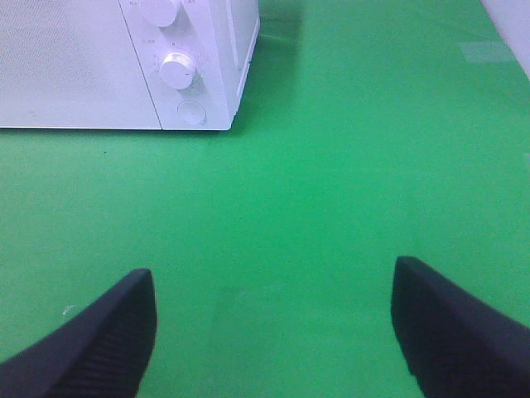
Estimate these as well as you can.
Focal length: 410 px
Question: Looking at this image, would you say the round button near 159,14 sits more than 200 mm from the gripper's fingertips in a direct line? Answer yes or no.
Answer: yes

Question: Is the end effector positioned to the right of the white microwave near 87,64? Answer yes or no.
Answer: yes

